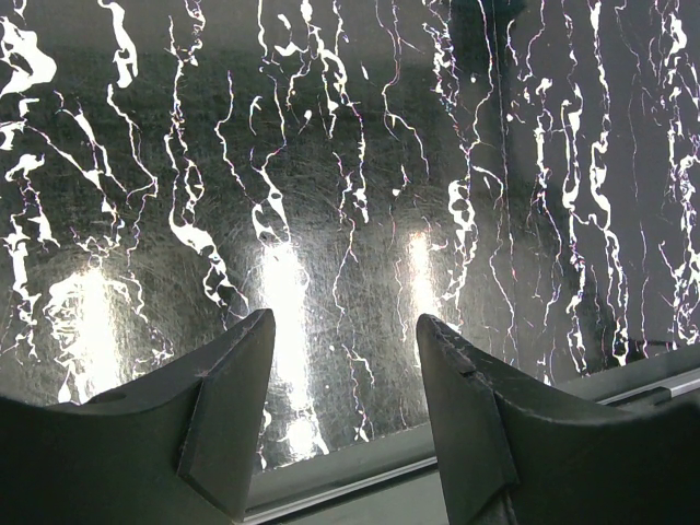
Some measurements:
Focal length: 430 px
### How far does pixel 233,260 sit from pixel 398,67? (Unit: inches) No need to be exact. Say it as you would aloud.
Eight inches.

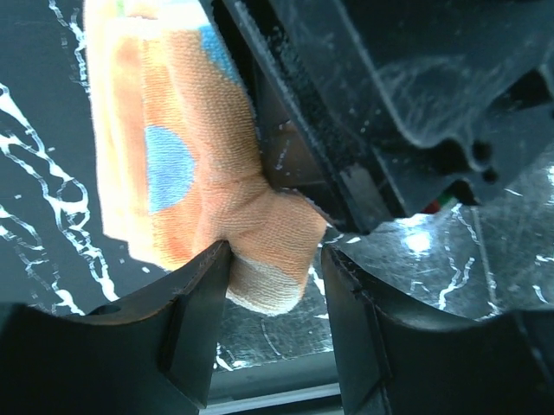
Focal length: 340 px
### How far does pixel 406,400 sit from pixel 272,258? (Unit: inches) No need to be exact. Say it as you would aloud.
Three inches.

